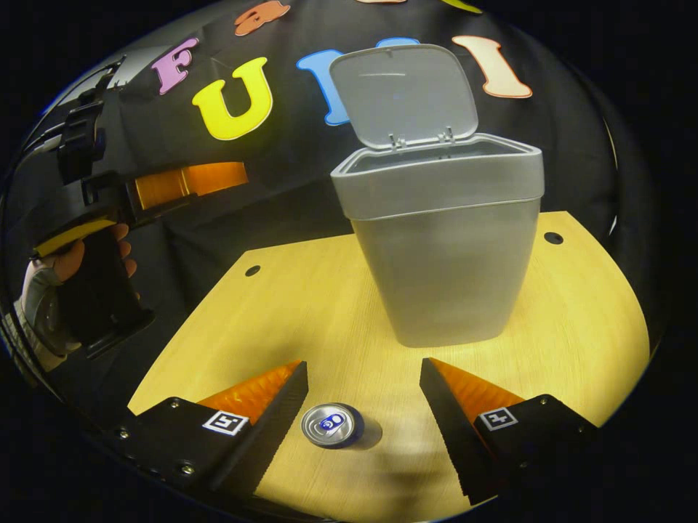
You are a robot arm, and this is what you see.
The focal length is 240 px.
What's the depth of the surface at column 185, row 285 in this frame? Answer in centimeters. 85.3 centimeters.
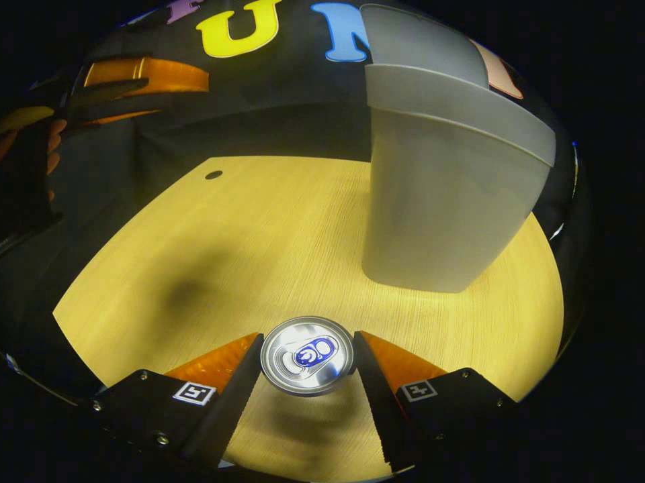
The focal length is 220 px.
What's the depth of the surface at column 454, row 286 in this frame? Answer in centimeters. 25.8 centimeters.
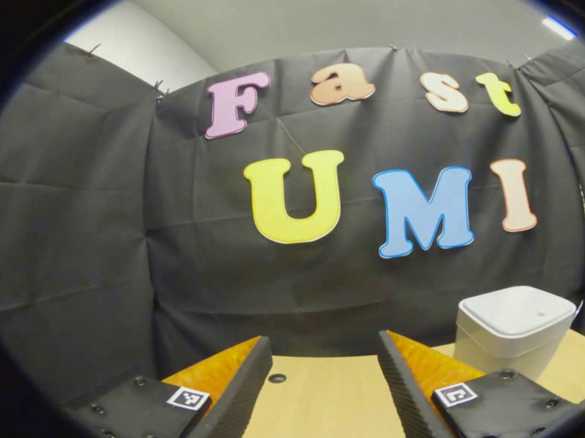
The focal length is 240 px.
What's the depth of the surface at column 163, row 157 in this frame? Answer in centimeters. 88.3 centimeters.
